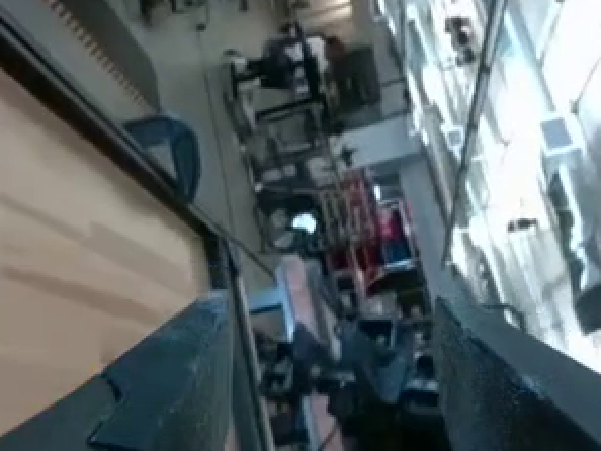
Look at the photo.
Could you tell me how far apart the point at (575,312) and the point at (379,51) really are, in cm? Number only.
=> 185
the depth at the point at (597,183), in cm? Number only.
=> 356
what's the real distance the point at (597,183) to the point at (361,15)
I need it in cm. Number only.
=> 161
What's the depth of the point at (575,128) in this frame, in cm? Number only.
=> 363
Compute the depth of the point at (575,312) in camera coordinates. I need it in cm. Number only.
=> 369
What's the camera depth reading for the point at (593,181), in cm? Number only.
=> 356
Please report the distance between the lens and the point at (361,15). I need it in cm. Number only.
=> 379
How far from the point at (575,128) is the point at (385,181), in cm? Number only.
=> 108
